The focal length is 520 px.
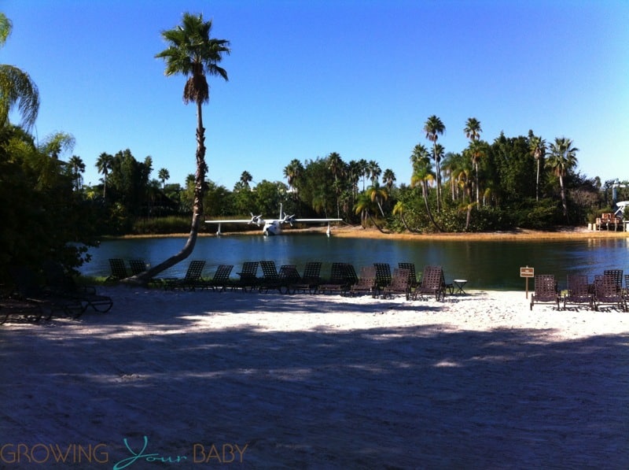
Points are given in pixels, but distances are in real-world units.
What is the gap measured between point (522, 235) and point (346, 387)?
6823 cm

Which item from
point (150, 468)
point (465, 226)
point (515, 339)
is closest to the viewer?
point (150, 468)

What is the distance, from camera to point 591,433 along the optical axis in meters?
4.70

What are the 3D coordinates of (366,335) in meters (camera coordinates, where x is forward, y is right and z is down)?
(8.85, 0.89, 1.71)

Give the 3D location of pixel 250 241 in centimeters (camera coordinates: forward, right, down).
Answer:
(6975, -859, 84)

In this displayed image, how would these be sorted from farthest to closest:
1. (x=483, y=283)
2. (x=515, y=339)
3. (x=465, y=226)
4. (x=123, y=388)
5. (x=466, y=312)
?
1. (x=465, y=226)
2. (x=483, y=283)
3. (x=466, y=312)
4. (x=515, y=339)
5. (x=123, y=388)

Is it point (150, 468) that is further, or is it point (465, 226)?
point (465, 226)

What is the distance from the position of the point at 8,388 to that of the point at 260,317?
5443 mm

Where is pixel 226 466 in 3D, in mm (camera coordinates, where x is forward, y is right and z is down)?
(3855, -650, 1713)

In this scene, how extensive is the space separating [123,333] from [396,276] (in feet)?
26.4

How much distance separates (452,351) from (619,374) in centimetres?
216

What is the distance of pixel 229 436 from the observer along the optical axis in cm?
441

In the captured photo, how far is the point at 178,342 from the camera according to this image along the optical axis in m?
8.17

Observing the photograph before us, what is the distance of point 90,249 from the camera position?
50.4 metres

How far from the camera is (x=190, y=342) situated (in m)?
8.15

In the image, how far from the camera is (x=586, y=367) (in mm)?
6926

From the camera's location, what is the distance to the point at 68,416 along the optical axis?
15.6 ft

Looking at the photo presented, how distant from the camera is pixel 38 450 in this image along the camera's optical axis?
402 centimetres

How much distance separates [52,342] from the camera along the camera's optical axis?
7.90 meters

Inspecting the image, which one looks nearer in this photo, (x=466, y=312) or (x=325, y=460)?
(x=325, y=460)

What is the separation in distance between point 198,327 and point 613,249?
46.2 metres

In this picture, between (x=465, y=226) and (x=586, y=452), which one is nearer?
(x=586, y=452)

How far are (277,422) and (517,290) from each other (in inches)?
680
